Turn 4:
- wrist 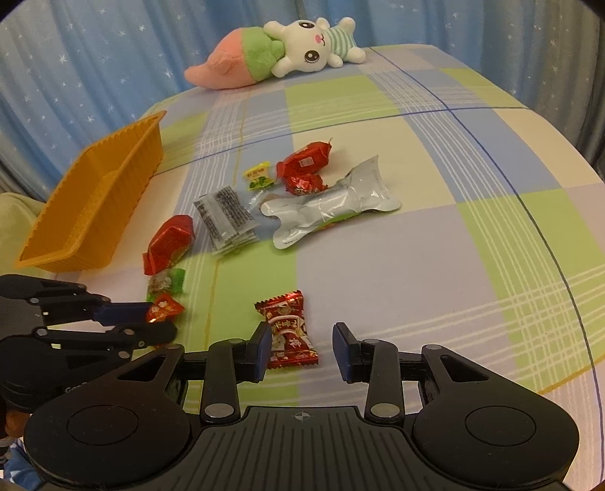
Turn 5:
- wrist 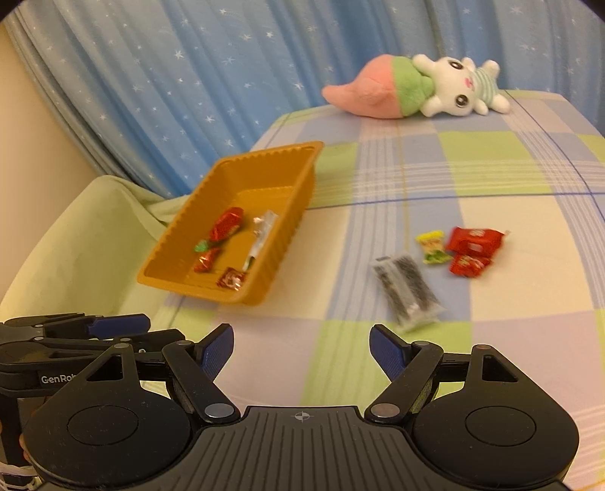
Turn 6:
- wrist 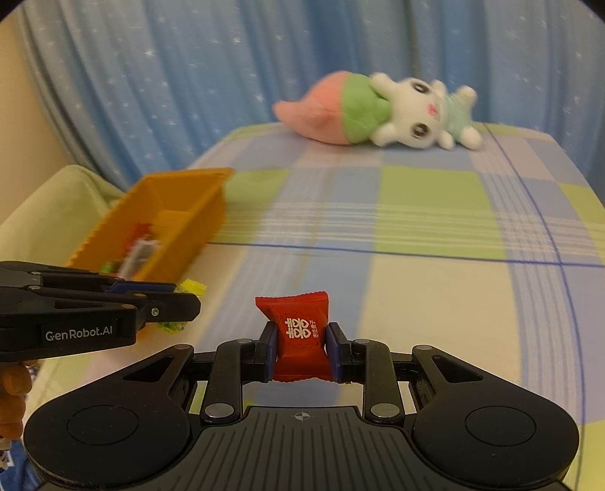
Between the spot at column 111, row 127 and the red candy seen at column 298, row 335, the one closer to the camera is the red candy seen at column 298, row 335.
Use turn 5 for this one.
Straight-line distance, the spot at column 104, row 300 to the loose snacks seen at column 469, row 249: 124.7 cm.
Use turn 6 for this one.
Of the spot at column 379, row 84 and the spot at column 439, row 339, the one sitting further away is the spot at column 379, row 84.
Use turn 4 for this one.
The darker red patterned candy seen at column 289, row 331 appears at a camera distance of 18.2 cm.
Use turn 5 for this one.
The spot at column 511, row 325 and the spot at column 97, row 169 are 163.1 cm apart.
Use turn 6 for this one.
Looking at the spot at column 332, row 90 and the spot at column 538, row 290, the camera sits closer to the spot at column 538, row 290.
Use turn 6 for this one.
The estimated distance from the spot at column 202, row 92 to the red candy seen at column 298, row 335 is 83.4 cm.
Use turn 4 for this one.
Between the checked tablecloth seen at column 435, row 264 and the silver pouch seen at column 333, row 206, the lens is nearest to the checked tablecloth.
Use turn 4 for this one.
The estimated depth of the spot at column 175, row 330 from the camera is 20.2 cm.
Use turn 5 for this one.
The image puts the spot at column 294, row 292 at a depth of 32.5 cm.
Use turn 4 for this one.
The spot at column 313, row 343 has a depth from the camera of 18.4 cm.
